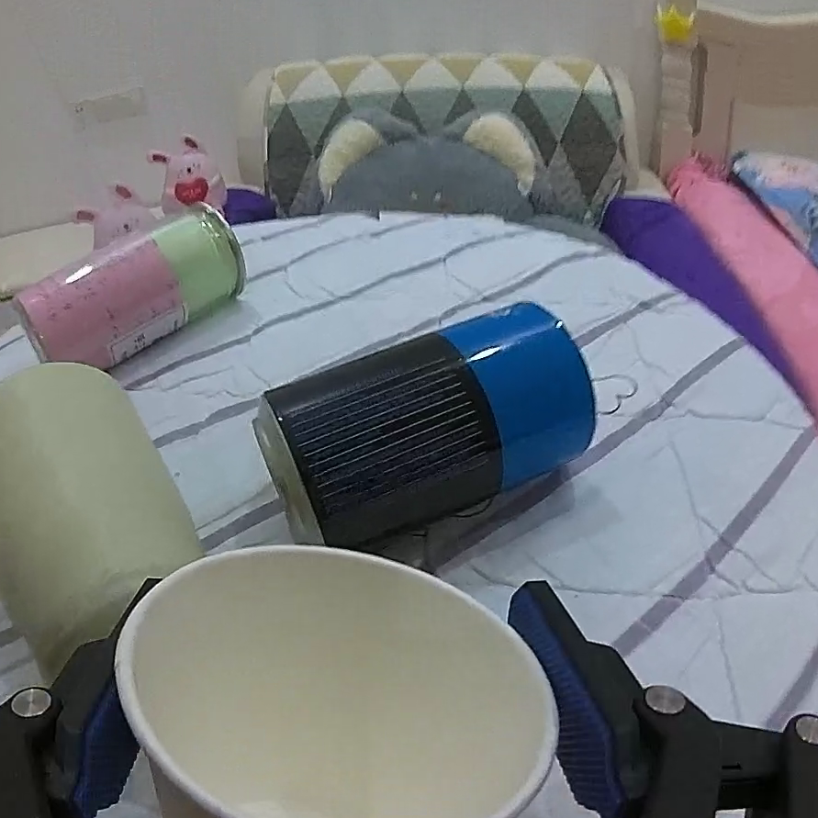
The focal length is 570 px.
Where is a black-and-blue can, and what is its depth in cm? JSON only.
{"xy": [407, 435], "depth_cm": 17.3}
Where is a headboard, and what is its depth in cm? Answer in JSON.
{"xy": [728, 84], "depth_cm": 75.6}
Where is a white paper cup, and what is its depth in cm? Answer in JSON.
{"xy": [335, 722], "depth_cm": 11.0}
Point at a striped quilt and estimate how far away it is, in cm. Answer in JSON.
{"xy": [702, 539], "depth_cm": 18.1}
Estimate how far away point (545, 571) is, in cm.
18.5
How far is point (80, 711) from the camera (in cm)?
7.3
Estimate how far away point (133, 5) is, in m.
0.94
